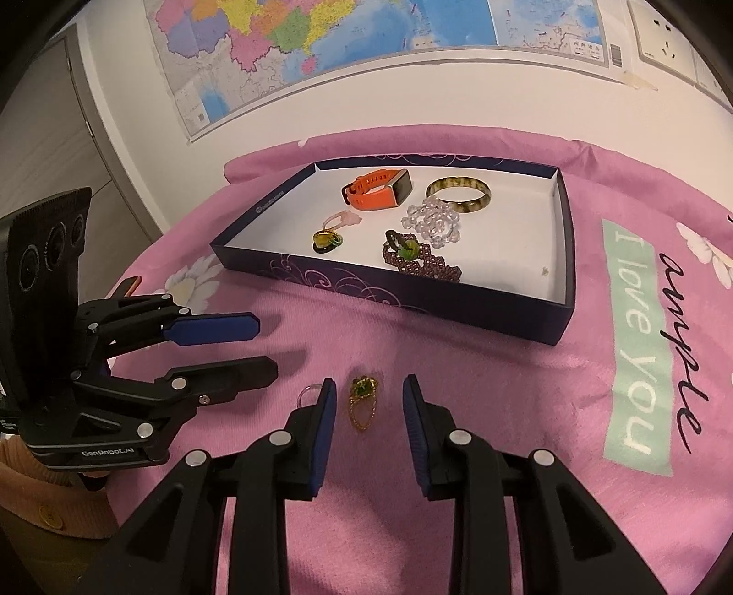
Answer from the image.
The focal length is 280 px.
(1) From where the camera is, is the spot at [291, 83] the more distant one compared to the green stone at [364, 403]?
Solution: yep
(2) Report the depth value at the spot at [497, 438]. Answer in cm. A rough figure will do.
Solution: around 11 cm
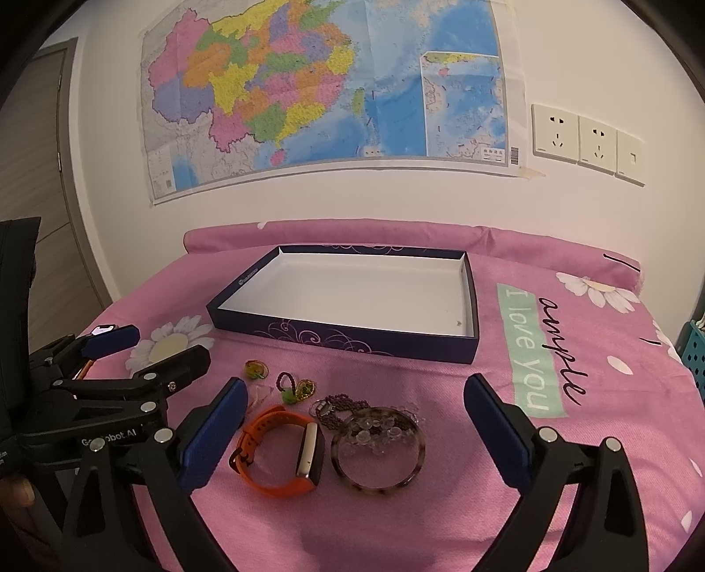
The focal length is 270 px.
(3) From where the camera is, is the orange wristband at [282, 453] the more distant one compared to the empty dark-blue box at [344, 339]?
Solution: nope
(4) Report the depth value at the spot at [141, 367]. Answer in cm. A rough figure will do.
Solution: around 25 cm
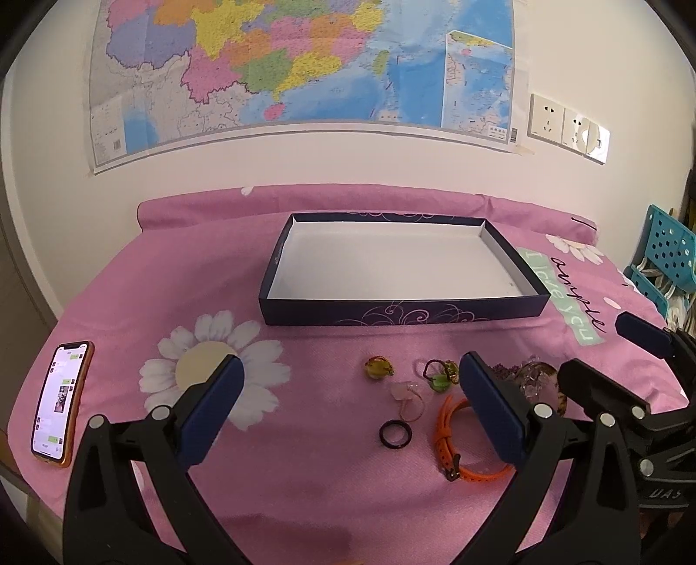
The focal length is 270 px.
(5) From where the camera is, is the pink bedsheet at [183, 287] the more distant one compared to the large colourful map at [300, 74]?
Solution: nope
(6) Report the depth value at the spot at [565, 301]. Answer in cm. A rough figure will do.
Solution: around 27 cm
